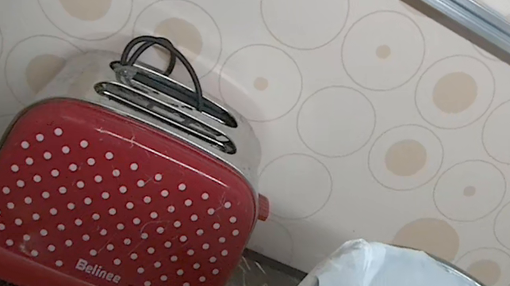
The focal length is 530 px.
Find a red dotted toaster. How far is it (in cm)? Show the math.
Position in the image: (110, 218)
Opposite edges: (9, 126), (248, 234)
Size in the image = √((248 − 9)² + (234 − 126)²) = 262 px
Actual size ≈ 24.0 cm
Depth = focal length × actual size / size in the image = 530 × 24.0 / 262 = 48.5 cm
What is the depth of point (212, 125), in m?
0.579
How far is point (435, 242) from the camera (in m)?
0.799
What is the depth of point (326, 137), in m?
0.710
